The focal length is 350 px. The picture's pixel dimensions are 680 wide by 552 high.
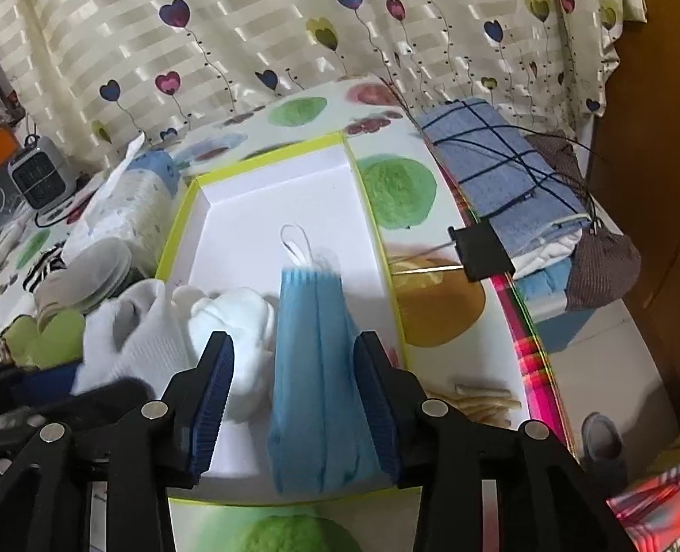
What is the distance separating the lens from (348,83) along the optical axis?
46.4 cm

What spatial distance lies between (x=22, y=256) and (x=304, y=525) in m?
0.591

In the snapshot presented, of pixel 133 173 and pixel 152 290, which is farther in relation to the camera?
pixel 133 173

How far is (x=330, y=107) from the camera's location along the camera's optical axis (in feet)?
1.390

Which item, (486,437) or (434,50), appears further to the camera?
(434,50)

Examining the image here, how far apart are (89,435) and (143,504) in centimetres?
3.0

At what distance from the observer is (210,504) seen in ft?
0.453

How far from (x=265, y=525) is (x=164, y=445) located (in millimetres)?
108

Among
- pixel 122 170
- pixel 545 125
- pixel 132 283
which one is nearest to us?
pixel 132 283

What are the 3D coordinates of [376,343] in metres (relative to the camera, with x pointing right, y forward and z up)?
(0.012, 0.116, -0.022)

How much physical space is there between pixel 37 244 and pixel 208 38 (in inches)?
19.41

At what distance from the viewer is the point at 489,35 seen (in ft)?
1.782

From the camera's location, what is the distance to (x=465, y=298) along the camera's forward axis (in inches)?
7.86

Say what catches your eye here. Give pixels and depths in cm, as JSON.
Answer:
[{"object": "mask", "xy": [318, 372], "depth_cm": 12.1}, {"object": "box", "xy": [271, 207], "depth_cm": 30.2}]

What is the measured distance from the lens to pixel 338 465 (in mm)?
108

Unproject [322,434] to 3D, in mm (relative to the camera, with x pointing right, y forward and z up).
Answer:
(-5, 111, -54)

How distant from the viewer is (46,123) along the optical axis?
1.626 ft

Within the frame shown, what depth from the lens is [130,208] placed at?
0.799 feet
